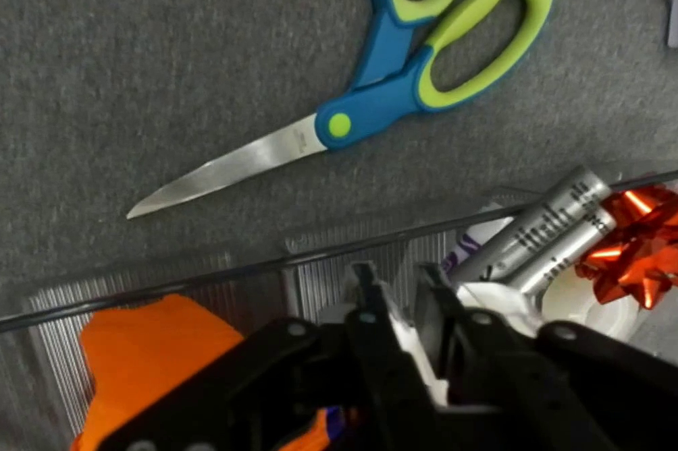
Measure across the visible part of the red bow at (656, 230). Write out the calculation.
True size: about 5.3 cm
Edges: (656, 186), (656, 305)
Apparent size = 305 - 186 = 119 px
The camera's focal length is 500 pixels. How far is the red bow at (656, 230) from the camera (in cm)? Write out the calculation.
Distance = focal length * true size / apparent size = 500 * 5.3 / 119 = 22.3 cm
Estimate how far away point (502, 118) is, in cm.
24.5
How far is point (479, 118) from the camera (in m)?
0.241
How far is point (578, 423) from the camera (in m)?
0.082
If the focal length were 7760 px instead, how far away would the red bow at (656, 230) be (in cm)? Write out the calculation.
Distance = focal length * true size / apparent size = 7760 * 5.3 / 119 = 345.6 cm
